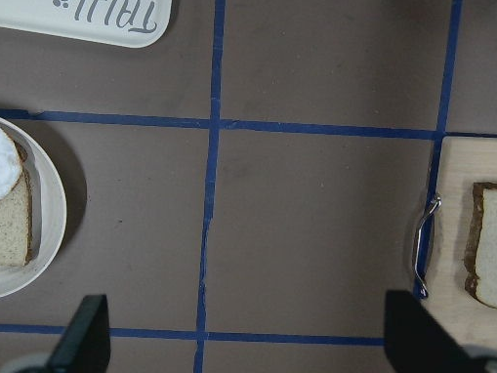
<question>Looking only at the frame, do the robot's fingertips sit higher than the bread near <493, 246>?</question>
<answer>no</answer>
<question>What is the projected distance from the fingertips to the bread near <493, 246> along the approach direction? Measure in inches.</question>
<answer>11.9</answer>
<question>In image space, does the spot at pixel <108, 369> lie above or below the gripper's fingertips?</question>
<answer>below</answer>
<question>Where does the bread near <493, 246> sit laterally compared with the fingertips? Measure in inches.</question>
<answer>right 11.1</answer>
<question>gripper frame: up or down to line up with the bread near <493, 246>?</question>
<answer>down</answer>
